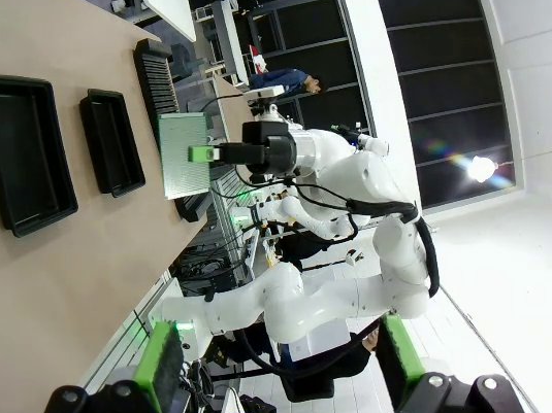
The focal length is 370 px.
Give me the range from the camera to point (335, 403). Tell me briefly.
Roughly 266.3 cm.
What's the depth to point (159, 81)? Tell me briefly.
Around 91.4 cm.
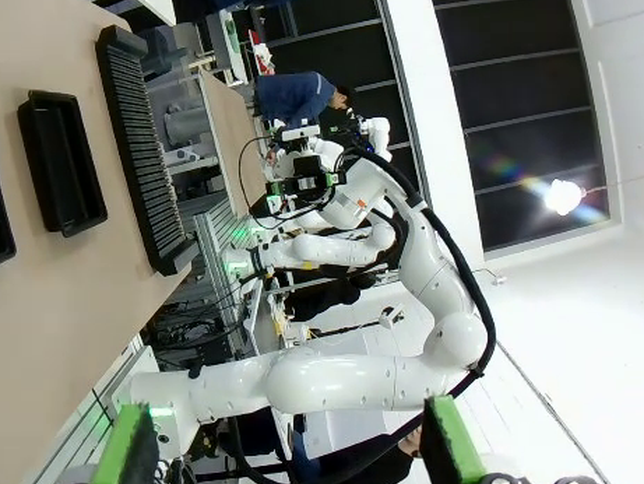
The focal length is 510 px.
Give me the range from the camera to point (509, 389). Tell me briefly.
Roughly 339.3 cm.
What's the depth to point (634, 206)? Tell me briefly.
Around 460.1 cm.
